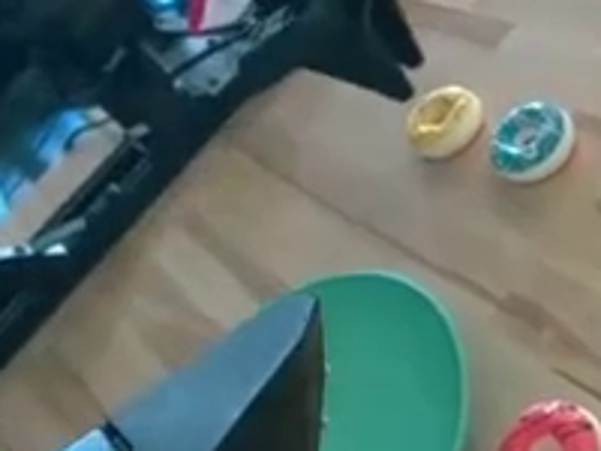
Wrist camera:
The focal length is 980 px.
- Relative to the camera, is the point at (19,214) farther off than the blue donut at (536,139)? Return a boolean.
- True
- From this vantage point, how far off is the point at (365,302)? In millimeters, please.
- I'd estimate 521 mm.
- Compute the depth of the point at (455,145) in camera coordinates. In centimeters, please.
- The point at (455,145) sits about 57.3 cm away.
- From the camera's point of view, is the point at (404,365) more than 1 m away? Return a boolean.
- False
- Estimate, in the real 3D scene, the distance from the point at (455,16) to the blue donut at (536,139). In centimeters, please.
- That's roughly 17.3 cm.
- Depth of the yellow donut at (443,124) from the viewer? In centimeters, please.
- 57.7 cm.
